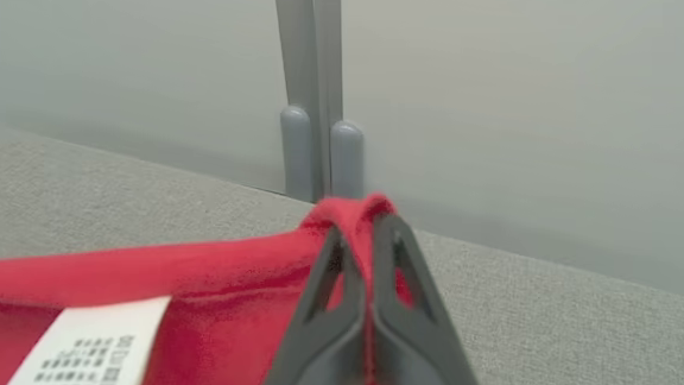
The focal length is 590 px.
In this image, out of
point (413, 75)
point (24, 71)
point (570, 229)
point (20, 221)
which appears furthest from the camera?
point (24, 71)

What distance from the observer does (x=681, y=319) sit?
36.0 cm

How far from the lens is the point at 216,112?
0.774m

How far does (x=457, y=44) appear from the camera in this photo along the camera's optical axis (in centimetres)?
57.8

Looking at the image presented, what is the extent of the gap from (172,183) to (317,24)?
0.274 m

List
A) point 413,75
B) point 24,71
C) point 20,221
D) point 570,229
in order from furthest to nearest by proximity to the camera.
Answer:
1. point 24,71
2. point 570,229
3. point 413,75
4. point 20,221

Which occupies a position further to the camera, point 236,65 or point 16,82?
point 16,82

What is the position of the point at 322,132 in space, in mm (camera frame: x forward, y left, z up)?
(734, 23, 74)

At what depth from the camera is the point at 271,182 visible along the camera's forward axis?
823 mm

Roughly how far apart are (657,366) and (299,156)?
0.514 metres

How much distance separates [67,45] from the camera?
791mm

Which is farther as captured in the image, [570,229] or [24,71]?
[24,71]

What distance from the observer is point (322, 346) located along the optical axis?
77 millimetres

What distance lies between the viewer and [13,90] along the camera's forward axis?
89.9 centimetres

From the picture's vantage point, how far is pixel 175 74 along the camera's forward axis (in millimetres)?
756

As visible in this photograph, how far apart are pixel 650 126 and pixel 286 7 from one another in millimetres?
388

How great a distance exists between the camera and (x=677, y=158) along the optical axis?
57.4 cm

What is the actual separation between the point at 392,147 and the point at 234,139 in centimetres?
22.8

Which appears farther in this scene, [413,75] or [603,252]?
[603,252]

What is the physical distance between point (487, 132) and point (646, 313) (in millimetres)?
310

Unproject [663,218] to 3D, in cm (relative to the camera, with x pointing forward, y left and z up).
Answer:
(62.6, -34.6, -2.8)

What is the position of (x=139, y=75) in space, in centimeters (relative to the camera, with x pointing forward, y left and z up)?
(78.2, 26.8, 15.5)

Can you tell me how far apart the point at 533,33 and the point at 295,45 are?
260 mm
